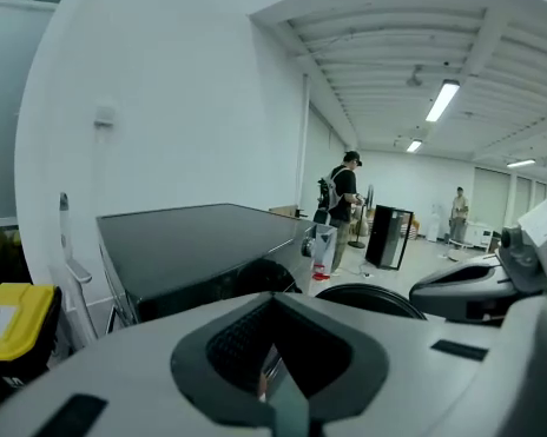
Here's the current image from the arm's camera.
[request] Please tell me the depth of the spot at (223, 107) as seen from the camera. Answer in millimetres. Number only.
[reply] 990
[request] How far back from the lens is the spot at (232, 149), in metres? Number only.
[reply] 1.146
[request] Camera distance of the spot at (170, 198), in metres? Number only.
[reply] 0.849
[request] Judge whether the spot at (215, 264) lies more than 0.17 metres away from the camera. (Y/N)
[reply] Y
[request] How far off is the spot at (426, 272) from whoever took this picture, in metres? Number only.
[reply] 2.553
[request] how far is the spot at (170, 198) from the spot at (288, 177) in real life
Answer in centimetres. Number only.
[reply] 132.2
